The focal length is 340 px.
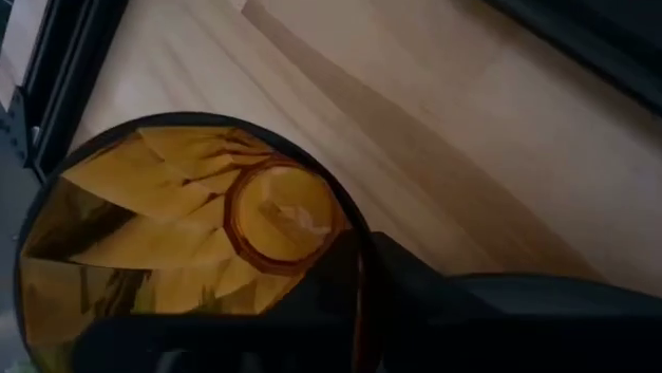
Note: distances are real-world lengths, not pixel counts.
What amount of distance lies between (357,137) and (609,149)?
0.113 m

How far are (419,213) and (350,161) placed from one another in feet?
0.158

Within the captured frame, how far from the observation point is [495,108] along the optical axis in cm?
15.5

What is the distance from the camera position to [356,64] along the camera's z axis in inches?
7.40

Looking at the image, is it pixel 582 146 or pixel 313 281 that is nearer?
pixel 313 281

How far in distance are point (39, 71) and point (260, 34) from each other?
0.817 feet

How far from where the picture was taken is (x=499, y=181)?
156 millimetres

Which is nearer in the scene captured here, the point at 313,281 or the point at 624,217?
the point at 313,281

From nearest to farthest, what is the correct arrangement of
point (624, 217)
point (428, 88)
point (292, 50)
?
point (624, 217) → point (428, 88) → point (292, 50)

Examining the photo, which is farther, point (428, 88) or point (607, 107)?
point (428, 88)

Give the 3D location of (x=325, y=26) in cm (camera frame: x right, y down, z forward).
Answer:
(-0.3, -9.1, 19.6)

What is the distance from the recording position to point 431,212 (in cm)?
17.1

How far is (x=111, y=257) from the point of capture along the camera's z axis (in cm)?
12.1

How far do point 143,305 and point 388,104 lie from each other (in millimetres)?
142

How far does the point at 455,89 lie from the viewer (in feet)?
0.536

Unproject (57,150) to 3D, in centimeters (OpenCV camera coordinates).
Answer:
(-26.7, -3.5, 33.5)

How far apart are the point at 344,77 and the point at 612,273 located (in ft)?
0.508

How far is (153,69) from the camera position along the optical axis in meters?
0.273

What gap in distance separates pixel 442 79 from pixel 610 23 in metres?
0.066

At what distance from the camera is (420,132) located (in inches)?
6.80

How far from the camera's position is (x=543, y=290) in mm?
143

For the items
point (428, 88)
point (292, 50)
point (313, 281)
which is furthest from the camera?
point (292, 50)

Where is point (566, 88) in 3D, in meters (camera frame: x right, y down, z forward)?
(0.099, -0.041, 0.142)
